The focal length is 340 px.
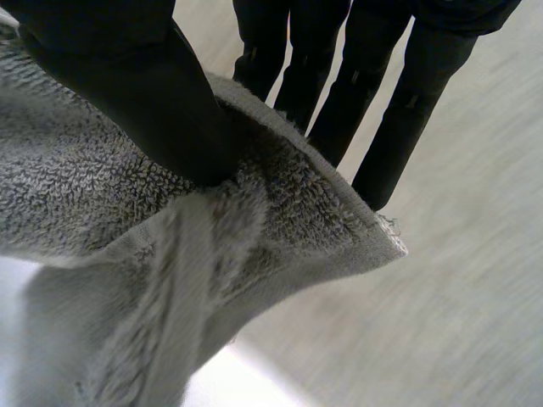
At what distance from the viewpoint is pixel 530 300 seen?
0.474 metres

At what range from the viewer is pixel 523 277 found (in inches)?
18.70

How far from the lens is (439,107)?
49.0cm

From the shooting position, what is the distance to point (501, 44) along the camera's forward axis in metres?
0.469

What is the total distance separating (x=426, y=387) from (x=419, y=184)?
1.027ft

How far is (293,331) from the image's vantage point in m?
0.555

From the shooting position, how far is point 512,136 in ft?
1.545

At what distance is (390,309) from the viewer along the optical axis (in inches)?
20.39

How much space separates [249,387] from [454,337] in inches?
12.64

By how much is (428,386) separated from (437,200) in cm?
28.7

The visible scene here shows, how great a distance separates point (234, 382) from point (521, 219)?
1.580ft

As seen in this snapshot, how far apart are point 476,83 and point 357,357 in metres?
0.453

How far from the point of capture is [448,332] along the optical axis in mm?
500

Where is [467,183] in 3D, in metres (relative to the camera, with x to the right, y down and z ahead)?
(0.291, -0.025, 0.486)

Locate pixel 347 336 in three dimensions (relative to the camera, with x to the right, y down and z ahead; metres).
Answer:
(0.127, 0.218, 0.535)

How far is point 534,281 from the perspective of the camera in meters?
0.472

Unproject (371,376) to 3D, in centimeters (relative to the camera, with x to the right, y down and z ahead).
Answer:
(16.4, 28.0, 52.9)

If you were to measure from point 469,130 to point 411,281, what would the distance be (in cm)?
24.0
